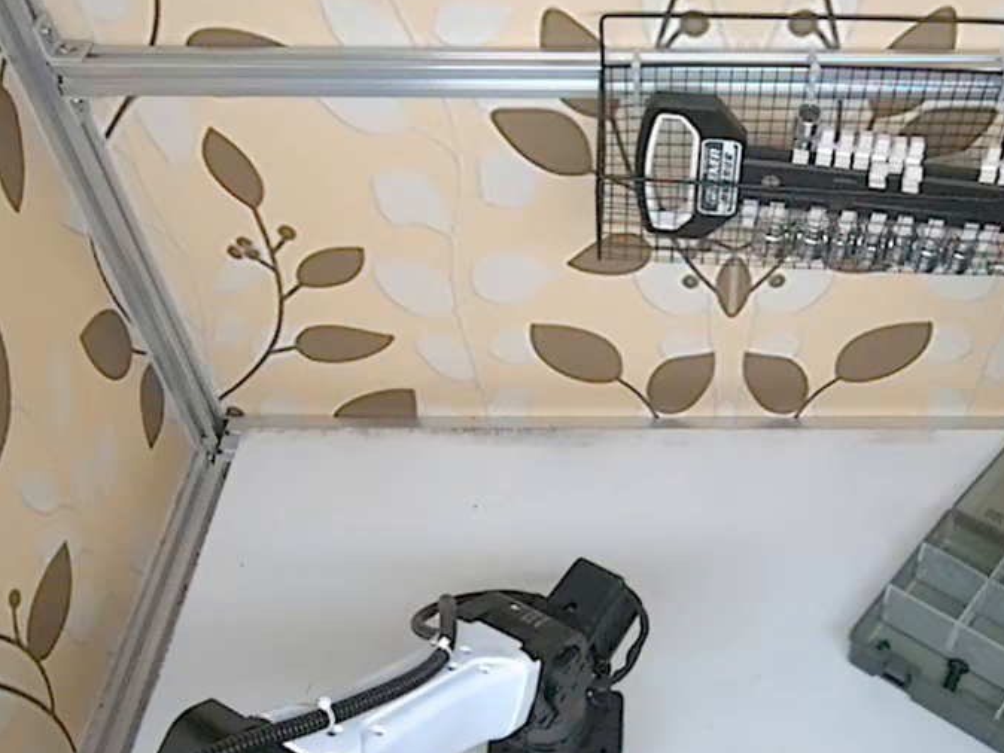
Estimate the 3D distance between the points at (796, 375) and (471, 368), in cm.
36.0
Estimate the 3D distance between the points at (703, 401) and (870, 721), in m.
0.427
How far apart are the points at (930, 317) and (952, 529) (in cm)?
22.9
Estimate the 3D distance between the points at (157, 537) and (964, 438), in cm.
89.5
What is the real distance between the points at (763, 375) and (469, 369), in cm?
32.5
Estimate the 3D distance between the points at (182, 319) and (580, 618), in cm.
67.7
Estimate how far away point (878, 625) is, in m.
1.051
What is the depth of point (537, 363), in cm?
120.3
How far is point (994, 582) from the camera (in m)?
1.027
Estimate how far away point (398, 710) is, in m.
0.556
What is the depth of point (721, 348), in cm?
118.9
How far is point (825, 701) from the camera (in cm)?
104.9
